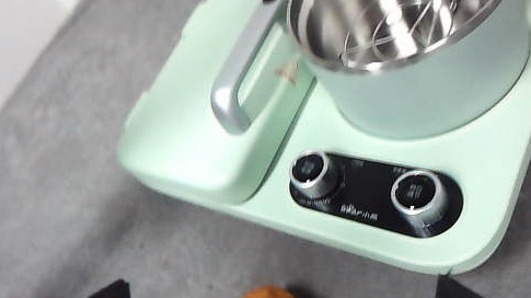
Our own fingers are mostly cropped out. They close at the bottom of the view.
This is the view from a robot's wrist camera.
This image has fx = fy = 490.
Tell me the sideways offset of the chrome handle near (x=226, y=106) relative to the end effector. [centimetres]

left 4.5 cm

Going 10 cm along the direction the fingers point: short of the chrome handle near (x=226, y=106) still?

yes

